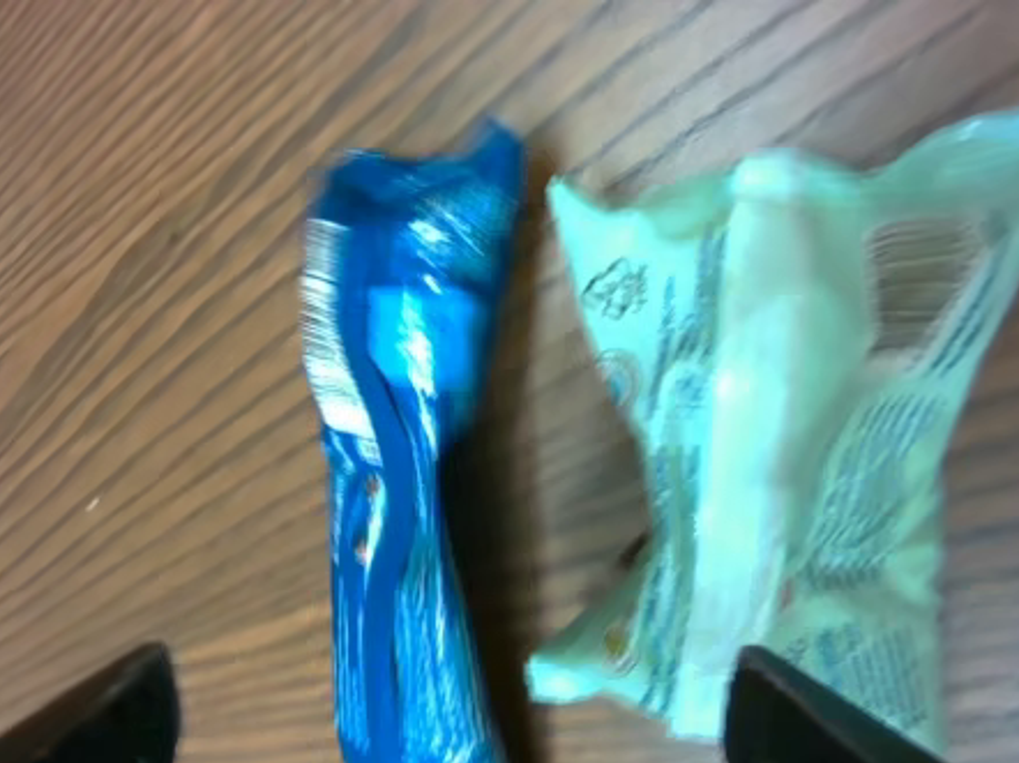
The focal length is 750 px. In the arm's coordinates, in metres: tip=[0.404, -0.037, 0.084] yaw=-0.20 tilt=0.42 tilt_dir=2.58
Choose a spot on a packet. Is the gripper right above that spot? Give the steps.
Packet: at (794, 286)
Going straight down, the gripper lands at: (600, 461)
Offset right in the picture ≈ 0.035 m
Offset up in the picture ≈ 0.047 m
Picture right, in the arm's axes = (cos(yaw), sin(yaw)) = (cos(-0.20), sin(-0.20)) = (0.980, -0.199)
Picture up, in the arm's axes = (-sin(yaw), cos(yaw)) = (0.199, 0.980)
Move = offset right × picture right + offset up × picture up = 0.035 × (0.980, -0.199) + 0.047 × (0.199, 0.980) = (0.044, 0.039) m
New position = tip + move = (0.404, -0.037) + (0.044, 0.039) = (0.448, 0.002) m
Distance to move = √(0.044² + 0.039²) = 0.059 m
Lined up (within 0.02 m)? 0.059 ≥ 0.02, so no
